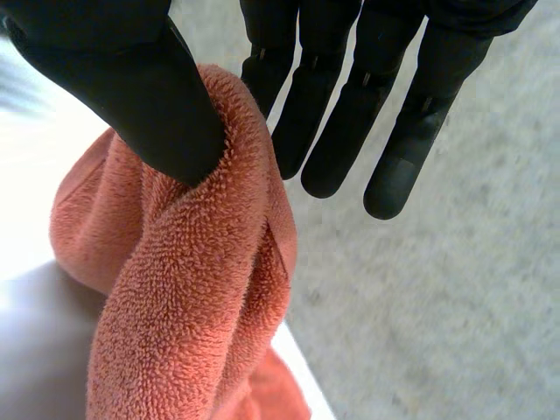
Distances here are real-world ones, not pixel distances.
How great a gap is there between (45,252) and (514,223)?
23.49 inches

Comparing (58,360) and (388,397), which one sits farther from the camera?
(388,397)

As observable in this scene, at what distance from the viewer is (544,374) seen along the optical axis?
47.8cm

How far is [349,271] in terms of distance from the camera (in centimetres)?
59.9

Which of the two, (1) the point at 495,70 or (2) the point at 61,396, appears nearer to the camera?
(2) the point at 61,396

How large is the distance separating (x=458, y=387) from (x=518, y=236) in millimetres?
244

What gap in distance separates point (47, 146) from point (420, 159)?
40.3cm

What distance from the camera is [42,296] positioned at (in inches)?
10.76

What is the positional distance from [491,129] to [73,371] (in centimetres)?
61.7

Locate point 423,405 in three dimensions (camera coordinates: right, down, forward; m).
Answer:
(0.227, 0.309, 0.531)

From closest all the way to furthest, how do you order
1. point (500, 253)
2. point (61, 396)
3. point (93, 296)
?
point (61, 396) < point (93, 296) < point (500, 253)

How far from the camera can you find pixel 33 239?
298 mm

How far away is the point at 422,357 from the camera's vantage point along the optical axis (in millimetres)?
539

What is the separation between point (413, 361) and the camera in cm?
54.4

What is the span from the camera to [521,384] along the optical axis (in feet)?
1.596

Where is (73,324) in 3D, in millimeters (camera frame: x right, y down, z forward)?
(-167, 96, 280)

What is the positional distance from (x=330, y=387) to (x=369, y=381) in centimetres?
6.9

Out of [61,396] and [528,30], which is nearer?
[61,396]

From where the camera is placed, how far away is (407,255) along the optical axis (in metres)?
0.565

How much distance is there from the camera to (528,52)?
1.740 ft

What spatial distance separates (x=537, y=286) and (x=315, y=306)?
0.337 metres

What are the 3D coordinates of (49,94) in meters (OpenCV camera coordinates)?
(-0.290, -0.144, 0.435)

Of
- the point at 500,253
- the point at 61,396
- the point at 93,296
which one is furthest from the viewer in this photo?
the point at 500,253
